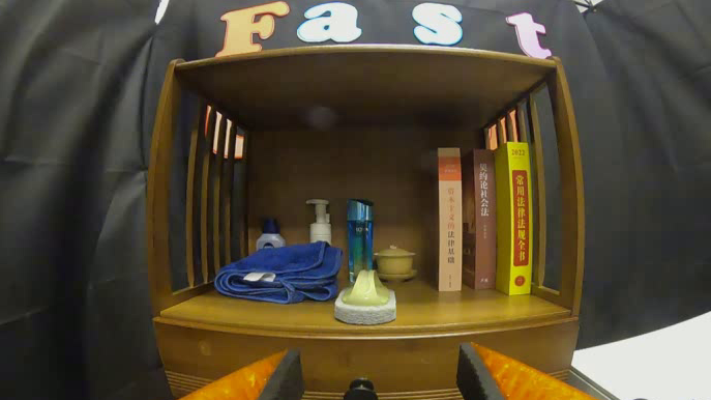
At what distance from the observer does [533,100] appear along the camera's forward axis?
50.3 cm

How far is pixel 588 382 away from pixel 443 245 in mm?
367

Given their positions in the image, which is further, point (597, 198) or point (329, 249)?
point (597, 198)

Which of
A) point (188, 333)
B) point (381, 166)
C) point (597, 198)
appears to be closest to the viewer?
point (188, 333)

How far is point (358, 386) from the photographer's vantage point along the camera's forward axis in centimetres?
32.9

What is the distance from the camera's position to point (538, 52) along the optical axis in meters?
1.149

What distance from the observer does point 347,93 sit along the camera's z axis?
568mm

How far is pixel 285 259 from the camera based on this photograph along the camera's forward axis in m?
0.534

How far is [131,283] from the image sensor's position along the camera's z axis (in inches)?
35.83

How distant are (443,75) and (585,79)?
1.110m

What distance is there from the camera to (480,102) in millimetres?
587

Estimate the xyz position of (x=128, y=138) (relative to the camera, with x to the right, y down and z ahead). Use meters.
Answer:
(-0.807, -0.264, 0.993)

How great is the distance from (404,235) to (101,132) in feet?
3.437

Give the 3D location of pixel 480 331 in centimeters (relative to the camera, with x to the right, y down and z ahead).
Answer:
(14.6, 17.5, 35.1)

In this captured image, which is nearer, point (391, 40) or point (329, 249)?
point (329, 249)

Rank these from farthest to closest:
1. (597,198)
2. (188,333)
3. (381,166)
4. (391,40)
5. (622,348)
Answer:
(391,40)
(597,198)
(381,166)
(622,348)
(188,333)

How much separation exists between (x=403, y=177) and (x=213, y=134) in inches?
16.43

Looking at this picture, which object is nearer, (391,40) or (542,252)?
(542,252)

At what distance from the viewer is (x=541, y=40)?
1.158 m

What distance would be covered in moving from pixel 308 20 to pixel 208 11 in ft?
1.597

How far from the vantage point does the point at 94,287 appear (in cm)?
77.5

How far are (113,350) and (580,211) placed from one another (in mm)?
1263

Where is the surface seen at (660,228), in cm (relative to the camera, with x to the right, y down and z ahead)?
(129.4, 11.1, 99.5)
